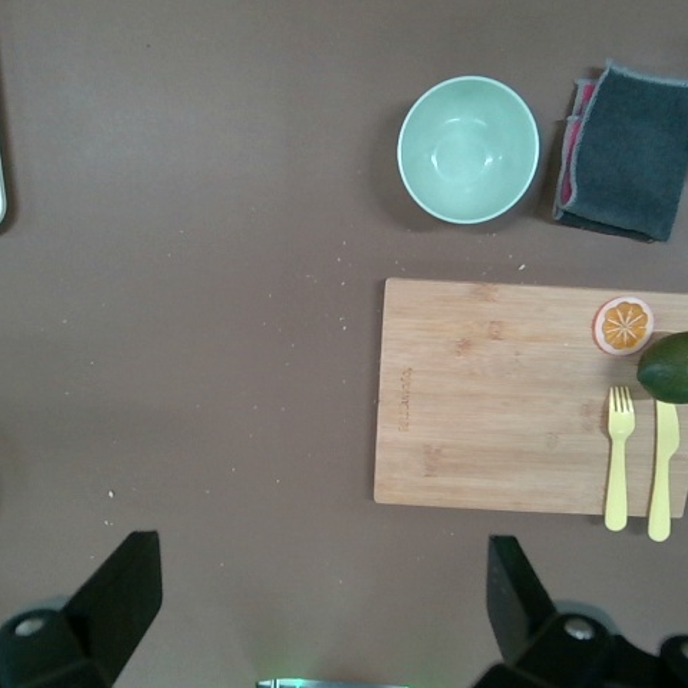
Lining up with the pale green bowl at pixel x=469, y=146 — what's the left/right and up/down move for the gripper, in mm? Right by 108 mm; up by 200 mm.
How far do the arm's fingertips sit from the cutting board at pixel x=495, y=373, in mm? About 414 mm.
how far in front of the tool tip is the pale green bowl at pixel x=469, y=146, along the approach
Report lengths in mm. About 364 mm.
